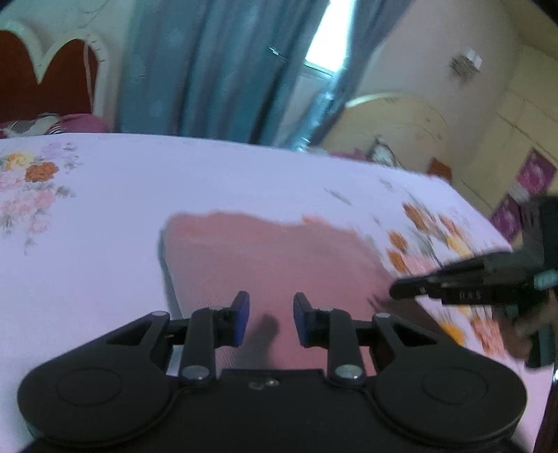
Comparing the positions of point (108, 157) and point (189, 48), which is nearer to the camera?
point (108, 157)

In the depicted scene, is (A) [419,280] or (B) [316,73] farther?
(B) [316,73]

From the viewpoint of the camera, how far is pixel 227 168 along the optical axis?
43.1 cm

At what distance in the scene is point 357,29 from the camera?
103.2cm

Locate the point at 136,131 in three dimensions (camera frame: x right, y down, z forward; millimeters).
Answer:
(-693, -530, 1116)

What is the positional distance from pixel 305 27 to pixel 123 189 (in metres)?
1.206

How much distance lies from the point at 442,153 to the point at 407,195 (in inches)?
74.87

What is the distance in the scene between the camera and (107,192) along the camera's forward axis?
11.38 inches

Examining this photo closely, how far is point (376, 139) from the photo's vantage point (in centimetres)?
165.3

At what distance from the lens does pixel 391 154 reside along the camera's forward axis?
163.9cm

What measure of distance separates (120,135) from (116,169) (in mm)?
142

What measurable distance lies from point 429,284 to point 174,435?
0.206 m

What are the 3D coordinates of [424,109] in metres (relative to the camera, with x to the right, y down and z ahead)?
(1.179, -0.987, 1.601)

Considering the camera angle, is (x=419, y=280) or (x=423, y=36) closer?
(x=419, y=280)

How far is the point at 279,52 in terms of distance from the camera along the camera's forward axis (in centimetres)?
104.8

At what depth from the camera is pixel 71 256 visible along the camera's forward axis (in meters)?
0.200

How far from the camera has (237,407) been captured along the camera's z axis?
0.162ft
